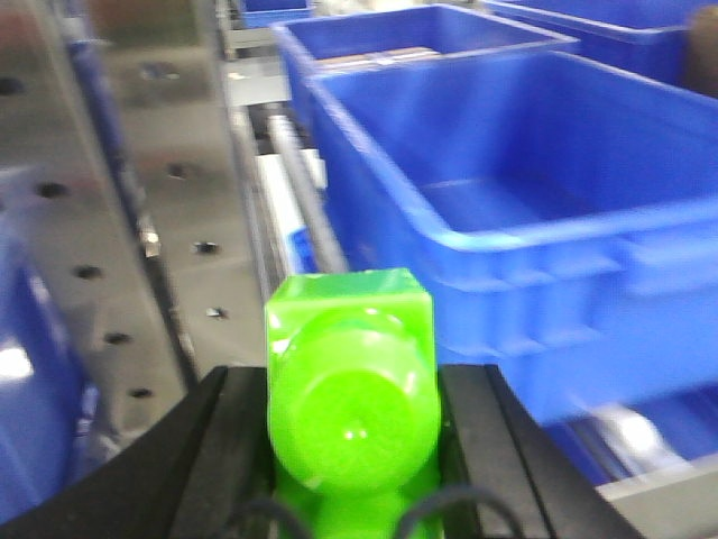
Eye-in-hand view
lens-to-open blue plastic bin near (x=527, y=240) distance	28.7 cm
lens-to-pixel (x=192, y=484) distance	7.7 cm
lens-to-pixel (x=555, y=244) distance	29.2 cm
